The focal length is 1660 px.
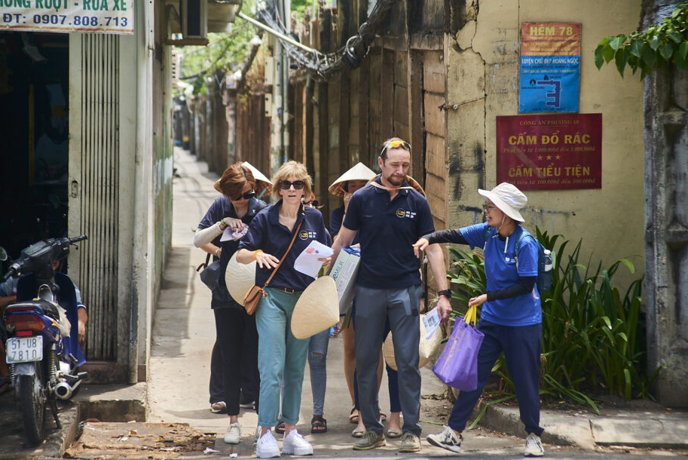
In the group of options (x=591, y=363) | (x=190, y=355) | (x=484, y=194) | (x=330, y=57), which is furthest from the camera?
(x=330, y=57)

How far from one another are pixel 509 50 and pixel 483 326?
367 cm

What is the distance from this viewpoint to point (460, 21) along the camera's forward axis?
13590mm

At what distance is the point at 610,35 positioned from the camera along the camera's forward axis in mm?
13876

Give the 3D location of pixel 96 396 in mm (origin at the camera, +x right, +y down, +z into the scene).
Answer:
(-1845, 1241, 12410)

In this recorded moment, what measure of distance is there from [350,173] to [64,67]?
6510 mm

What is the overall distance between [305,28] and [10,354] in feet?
77.2

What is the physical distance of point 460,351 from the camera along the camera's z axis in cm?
1034

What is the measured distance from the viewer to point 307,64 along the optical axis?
26.3 metres

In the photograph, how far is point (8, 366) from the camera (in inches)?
440

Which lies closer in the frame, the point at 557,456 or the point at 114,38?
the point at 557,456

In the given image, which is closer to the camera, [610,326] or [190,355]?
[610,326]

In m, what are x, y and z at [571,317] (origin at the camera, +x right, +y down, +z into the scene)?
(1.67, 0.65, 12.25)

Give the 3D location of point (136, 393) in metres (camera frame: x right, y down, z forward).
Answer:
(-1.57, 1.23, 12.56)

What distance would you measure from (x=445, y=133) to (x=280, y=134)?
16175 mm

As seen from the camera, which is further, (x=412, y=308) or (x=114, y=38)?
(x=114, y=38)

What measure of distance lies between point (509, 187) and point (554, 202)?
373 centimetres

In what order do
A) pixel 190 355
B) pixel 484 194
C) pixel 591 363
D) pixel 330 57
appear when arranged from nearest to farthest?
pixel 484 194, pixel 591 363, pixel 190 355, pixel 330 57

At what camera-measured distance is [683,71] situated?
12.1 metres

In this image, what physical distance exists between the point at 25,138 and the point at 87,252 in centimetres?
559

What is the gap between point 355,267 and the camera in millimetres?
10759

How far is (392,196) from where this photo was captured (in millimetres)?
10652

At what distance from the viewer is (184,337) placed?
56.0 ft
